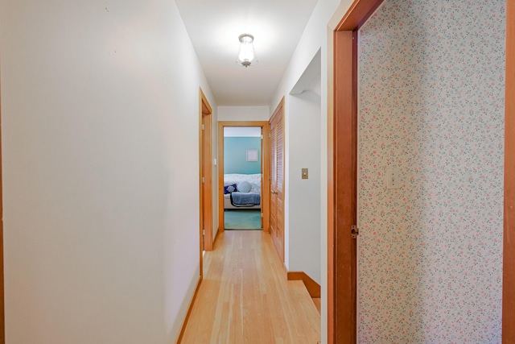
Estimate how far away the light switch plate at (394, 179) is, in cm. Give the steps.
Edge pixels: (393, 168), (393, 188)
True size ≈ 11.4 cm
Size in pixels = 188 − 168 = 20 px
Focal length ≈ 250 px
Distance from the camera = focal length × true size / size in pixels = 250 × 11.4 / 20 = 142.5 cm
